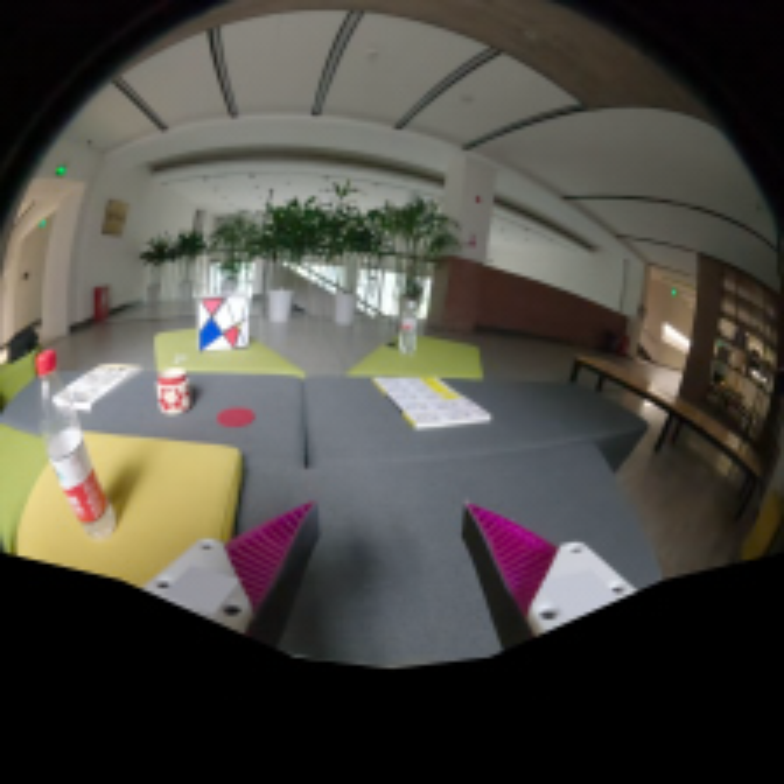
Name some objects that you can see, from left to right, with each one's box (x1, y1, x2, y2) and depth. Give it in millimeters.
1. green potted plant: [140, 231, 175, 304]; 4263 mm
2. red and white cup: [158, 368, 192, 416]; 562 mm
3. green potted plant: [175, 231, 206, 301]; 4549 mm
4. colorful geometric box: [196, 294, 248, 350]; 1028 mm
5. green potted plant: [210, 214, 259, 294]; 5018 mm
6. red round coaster: [217, 410, 256, 427]; 630 mm
7. green potted plant: [256, 196, 326, 322]; 3280 mm
8. green potted plant: [318, 182, 368, 326]; 3592 mm
9. book: [374, 378, 490, 430]; 830 mm
10. plastic bottle: [399, 301, 416, 354]; 1339 mm

